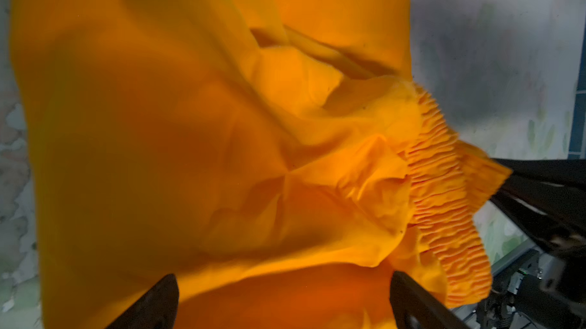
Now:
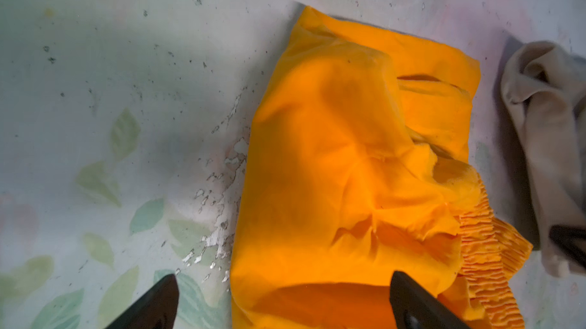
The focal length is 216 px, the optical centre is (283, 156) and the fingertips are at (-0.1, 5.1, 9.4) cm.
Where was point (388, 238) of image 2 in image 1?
[307, 205]
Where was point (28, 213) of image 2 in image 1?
out of view
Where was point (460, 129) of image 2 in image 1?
[398, 29]
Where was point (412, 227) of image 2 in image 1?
[345, 179]
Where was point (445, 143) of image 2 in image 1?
[379, 54]
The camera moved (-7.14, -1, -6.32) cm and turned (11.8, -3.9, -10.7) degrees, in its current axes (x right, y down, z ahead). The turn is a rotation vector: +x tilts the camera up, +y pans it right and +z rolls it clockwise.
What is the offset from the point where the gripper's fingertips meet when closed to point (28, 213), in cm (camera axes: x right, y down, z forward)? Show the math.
Same point in image 1: out of view, so can't triangulate
Depth by eye ≈ 12.7 cm
Right of the camera ≈ -15.0 cm
Down from the camera ≈ 3.1 cm
Offset = (right, down, depth) - fingertips = (-15.0, 3.1, 12.7) - (-0.1, 5.1, 9.4) = (-14.9, -2.0, 3.3) cm
Between the fingers? no
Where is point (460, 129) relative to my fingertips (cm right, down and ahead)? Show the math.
Same point in image 1: (398, 29)
Lens distortion: small, but non-square pixels can throw off triangulation
Depth by eye ≈ 22.3 cm
Right of the camera ≈ 18.3 cm
Down from the camera ≈ -2.6 cm
Offset = (right, down, depth) - fingertips = (18.3, -2.6, 22.3) - (-0.1, 5.1, 9.4) = (18.4, -7.7, 12.9) cm
Between the fingers? no
